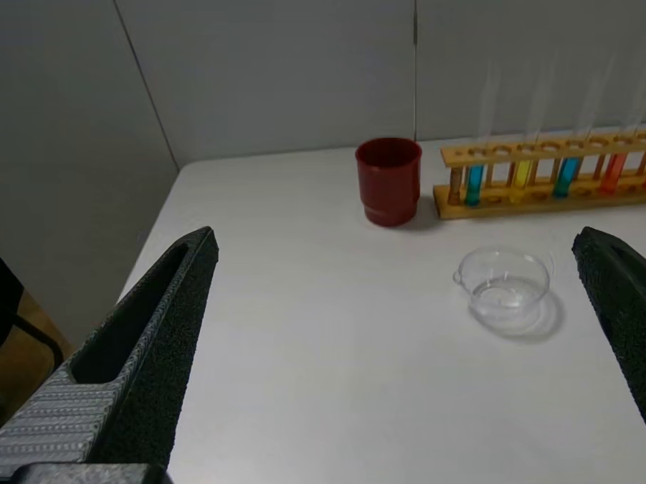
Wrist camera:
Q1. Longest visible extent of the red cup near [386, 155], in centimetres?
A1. Roughly 11.4cm.

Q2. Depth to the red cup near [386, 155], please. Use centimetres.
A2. Roughly 60.3cm.

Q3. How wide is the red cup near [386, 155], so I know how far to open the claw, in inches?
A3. Roughly 2.8in.

